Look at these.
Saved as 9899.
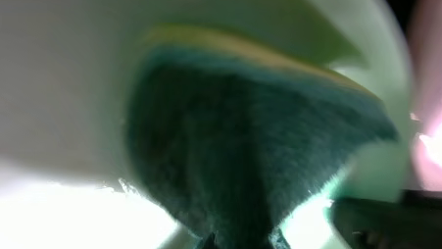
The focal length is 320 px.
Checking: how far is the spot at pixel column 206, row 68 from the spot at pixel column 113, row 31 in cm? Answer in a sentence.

It comes to 2 centimetres.

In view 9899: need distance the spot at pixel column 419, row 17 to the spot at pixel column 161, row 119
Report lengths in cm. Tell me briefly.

Roughly 9 centimetres in a straight line.

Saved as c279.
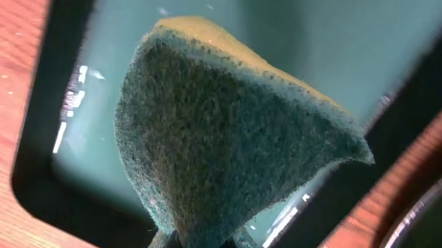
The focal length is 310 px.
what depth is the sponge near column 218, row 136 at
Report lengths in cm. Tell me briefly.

About 7 centimetres.

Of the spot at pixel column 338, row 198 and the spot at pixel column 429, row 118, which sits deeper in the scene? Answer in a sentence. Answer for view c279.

The spot at pixel column 338, row 198 is deeper.

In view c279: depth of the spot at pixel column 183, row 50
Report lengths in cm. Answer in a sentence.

It's about 8 centimetres away.

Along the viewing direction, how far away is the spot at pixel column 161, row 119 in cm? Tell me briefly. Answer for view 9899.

9 centimetres from the camera.

